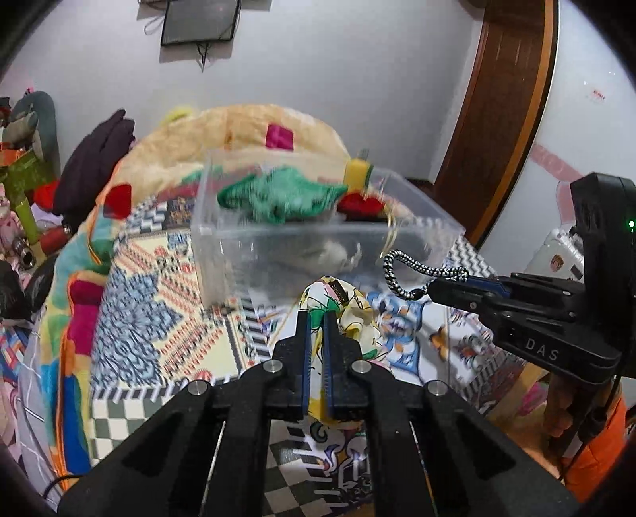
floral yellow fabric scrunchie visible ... true
